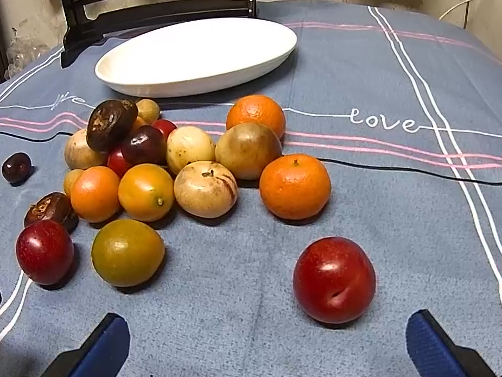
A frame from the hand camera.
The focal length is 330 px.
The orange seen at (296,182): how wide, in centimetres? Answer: 4.3 cm
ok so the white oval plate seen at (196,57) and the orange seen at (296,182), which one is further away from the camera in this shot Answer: The white oval plate
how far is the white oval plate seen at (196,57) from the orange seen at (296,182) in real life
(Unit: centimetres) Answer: 31.2 cm
